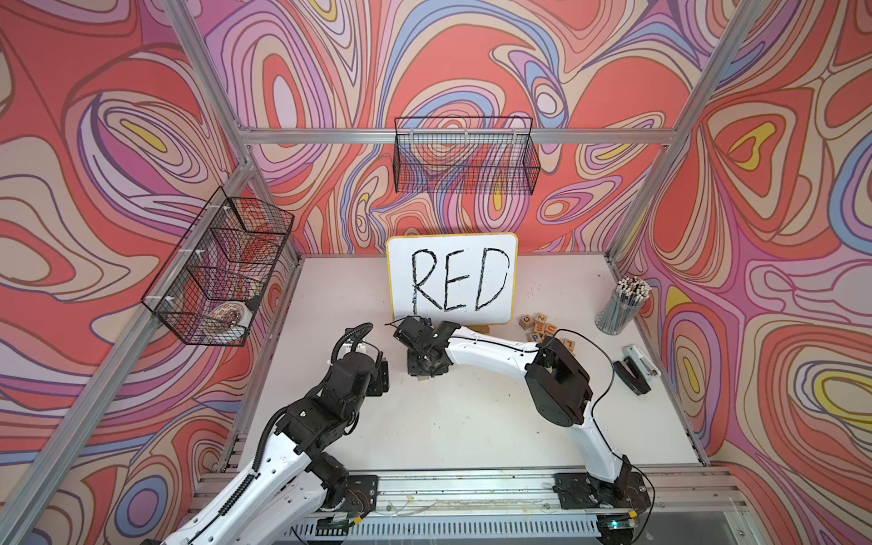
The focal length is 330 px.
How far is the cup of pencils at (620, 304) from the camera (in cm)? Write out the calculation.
Edge pixels: (600, 331), (641, 278)
True span ≈ 20.2 cm
Span in pixels = √((641 − 600)² + (331 − 278)²) = 67 px
Depth = focal length × true span / span in pixels = 330 × 20.2 / 67 = 99.5 cm
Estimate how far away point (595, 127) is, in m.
0.92
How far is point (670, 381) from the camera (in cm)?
96.6
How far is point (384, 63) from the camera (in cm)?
80.4
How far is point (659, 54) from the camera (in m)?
0.79
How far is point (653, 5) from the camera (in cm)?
72.0
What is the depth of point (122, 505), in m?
0.58
